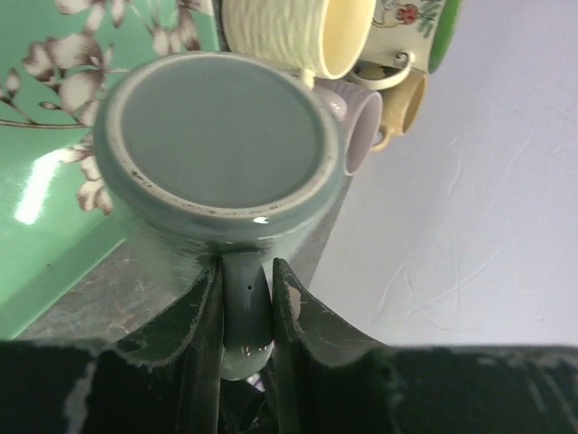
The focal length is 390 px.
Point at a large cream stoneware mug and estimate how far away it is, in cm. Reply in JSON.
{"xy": [306, 35], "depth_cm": 26.4}
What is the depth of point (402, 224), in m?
0.722
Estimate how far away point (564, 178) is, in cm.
61.1
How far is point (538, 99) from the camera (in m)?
0.631
